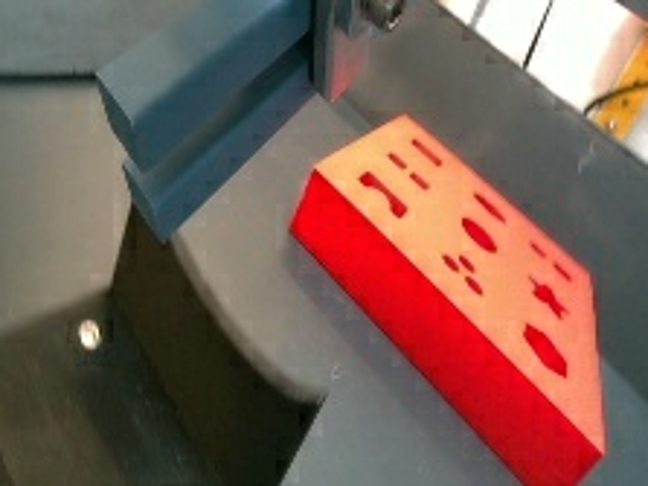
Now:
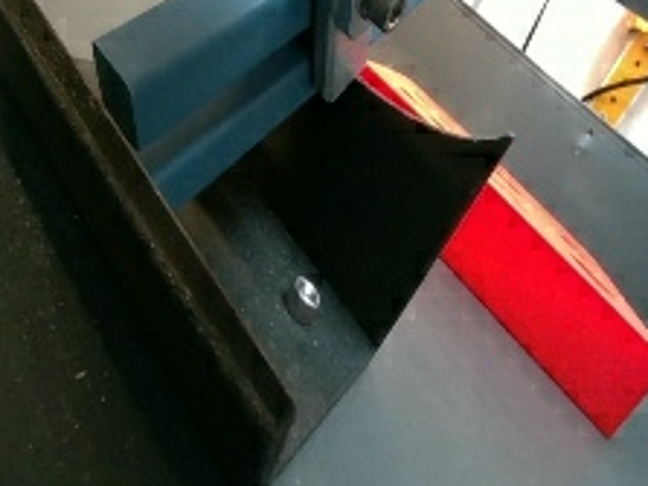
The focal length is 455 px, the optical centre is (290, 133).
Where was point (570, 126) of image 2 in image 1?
[572, 141]
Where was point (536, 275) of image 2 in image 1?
[477, 364]
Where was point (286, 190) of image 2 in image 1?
[187, 396]
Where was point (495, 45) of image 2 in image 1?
[494, 64]
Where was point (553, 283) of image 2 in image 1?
[493, 373]
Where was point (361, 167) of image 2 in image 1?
[231, 393]
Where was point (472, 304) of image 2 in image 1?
[417, 394]
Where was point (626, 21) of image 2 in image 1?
[636, 17]
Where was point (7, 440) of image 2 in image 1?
on the gripper
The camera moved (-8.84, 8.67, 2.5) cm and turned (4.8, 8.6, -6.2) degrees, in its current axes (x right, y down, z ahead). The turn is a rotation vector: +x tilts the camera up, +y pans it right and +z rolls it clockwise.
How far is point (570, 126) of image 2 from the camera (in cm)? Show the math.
Match in image 1: (572, 141)
Lens distortion: small
Corrected for the turn = (572, 141) rotated by (-4.8, -8.6, 6.2) degrees = (482, 202)
Shift in x = 482 - 570 = -88 px
Pixels from centre = 482 - 290 = 192 px
Depth = (focal length * move right - pixels from centre * move ahead) / shift = (455 * (-8.84) - 192 * 2.5) / (-88) = (-4022.2 - 480) / (-88) = -4502.2 / (-88) = 51.2 cm
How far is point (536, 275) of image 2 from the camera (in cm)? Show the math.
Match in image 1: (477, 364)
Lens distortion: small, but non-square pixels can throw off triangulation
Depth by eye ≈ 28.4 cm
